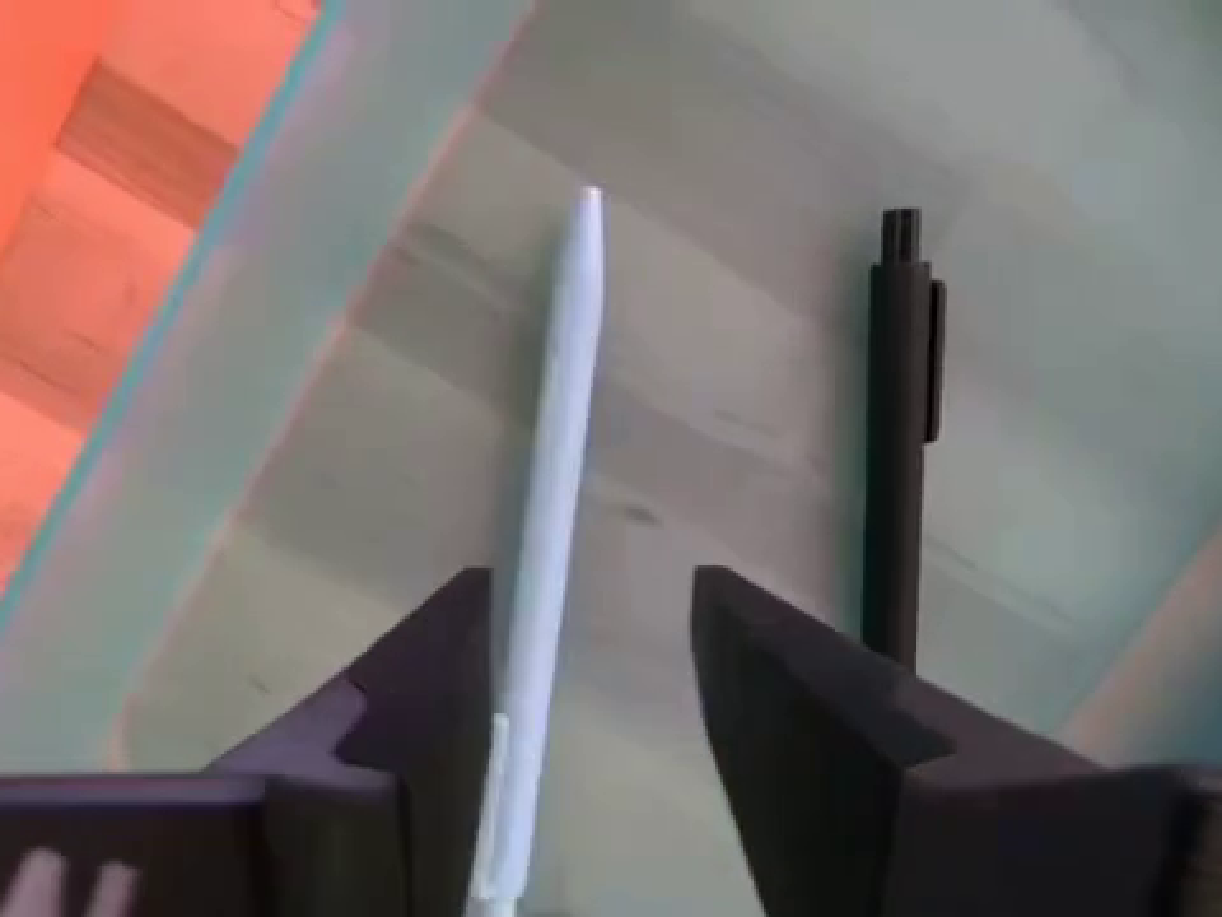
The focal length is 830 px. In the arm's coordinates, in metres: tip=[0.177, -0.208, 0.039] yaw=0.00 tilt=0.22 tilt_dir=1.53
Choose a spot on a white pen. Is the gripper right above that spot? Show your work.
White pen: at (558, 406)
Spot straight below the gripper: (580, 523)
Error right in the picture ≈ -0.004 m
Error up in the picture ≈ 0.022 m
Picture right, in the arm's axes = (cos(yaw), sin(yaw)) = (cos(0.00), sin(0.00)) = (1.000, 0.000)
Picture up, in the arm's axes = (-sin(yaw), cos(yaw)) = (0.000, 1.000)
Move = error right × picture right + error up × picture up = -0.004 × (1.000, 0.000) + 0.022 × (0.000, 1.000) = (-0.004, 0.022) m
Goal = tip + move = (0.177, -0.208) + (-0.004, 0.022) = (0.173, -0.186) m
Distance to move = √((-0.004)² + 0.022²) = 0.022 m
Lined up (within 0.02 m)? 0.022 ≥ 0.02, so no
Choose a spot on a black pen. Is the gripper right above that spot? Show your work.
Black pen: at (899, 436)
Spot straight below the gripper: (580, 523)
Error right in the picture ≈ 0.059 m
Error up in the picture ≈ 0.017 m
Picture right, in the arm's axes = (cos(yaw), sin(yaw)) = (cos(0.00), sin(0.00)) = (1.000, 0.000)
Picture up, in the arm's axes = (-sin(yaw), cos(yaw)) = (0.000, 1.000)
Move = error right × picture right + error up × picture up = 0.059 × (1.000, 0.000) + 0.017 × (0.000, 1.000) = (0.059, 0.017) m
Goal = tip + move = (0.177, -0.208) + (0.059, 0.017) = (0.236, -0.191) m
Distance to move = √(0.059² + 0.017²) = 0.061 m
Lined up (within 0.02 m)? 0.061 ≥ 0.02, so no
